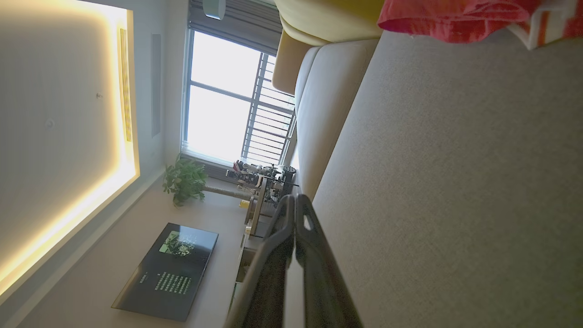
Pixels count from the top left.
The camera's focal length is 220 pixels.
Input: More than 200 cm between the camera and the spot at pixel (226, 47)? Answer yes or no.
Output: yes
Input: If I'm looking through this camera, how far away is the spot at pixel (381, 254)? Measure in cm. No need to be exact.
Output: Roughly 22 cm from the viewpoint.
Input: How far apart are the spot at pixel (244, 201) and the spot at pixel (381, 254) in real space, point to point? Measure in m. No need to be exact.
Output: It comes to 3.43 m.
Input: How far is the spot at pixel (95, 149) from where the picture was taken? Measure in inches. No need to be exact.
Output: I'd estimate 101 in.
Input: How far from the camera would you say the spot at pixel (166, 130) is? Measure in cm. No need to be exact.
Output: The spot at pixel (166, 130) sits about 395 cm away.
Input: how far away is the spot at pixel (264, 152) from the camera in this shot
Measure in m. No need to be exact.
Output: Approximately 4.48 m.
